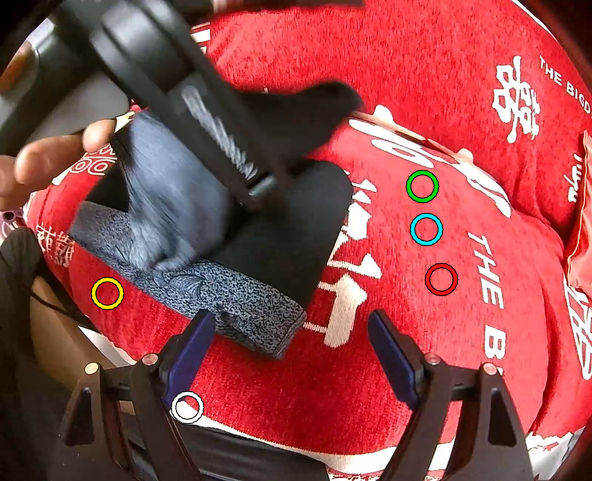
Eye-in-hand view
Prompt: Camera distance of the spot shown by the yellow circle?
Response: About 0.187 m

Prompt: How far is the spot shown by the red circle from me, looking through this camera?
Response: About 0.188 m

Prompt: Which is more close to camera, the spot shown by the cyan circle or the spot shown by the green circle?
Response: The spot shown by the cyan circle

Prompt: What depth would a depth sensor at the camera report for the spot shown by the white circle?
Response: About 0.138 m

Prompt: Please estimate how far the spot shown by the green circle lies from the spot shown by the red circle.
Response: About 0.154 m

